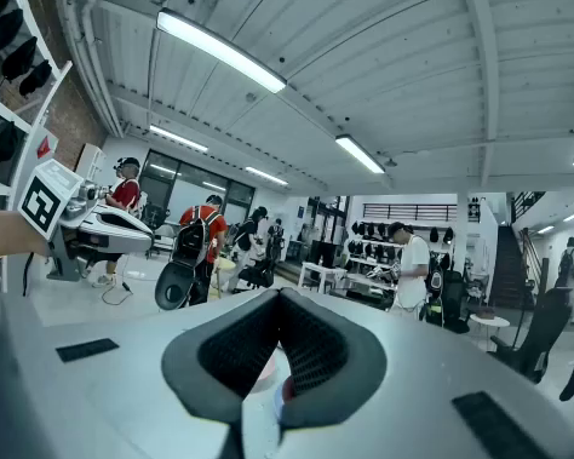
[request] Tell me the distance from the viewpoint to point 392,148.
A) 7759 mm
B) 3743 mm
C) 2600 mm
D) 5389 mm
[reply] C
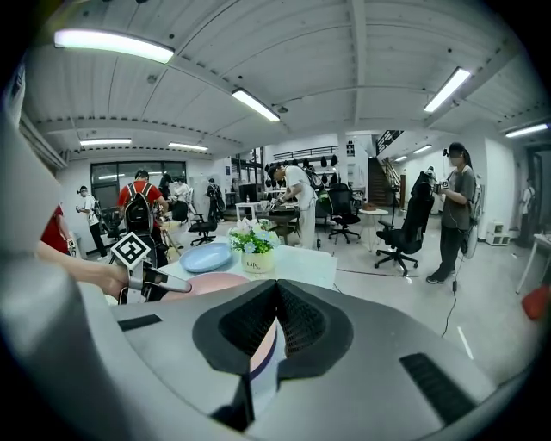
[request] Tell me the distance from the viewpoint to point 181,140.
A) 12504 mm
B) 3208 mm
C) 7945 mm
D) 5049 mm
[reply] B
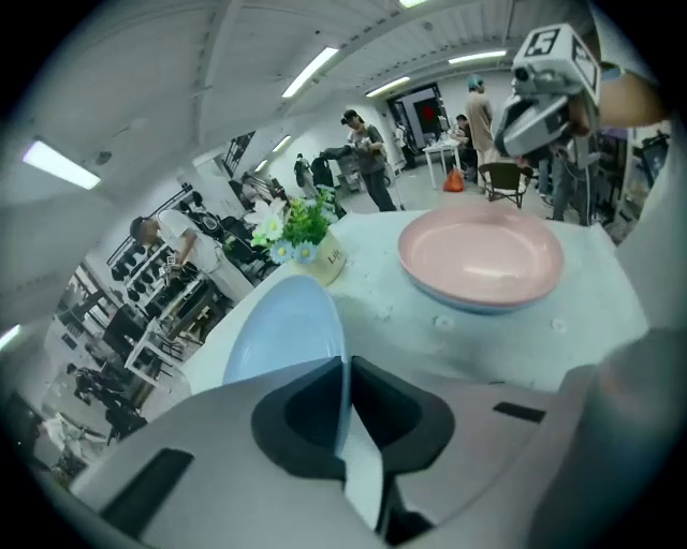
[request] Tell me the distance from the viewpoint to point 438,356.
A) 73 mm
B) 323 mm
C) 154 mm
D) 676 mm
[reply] C
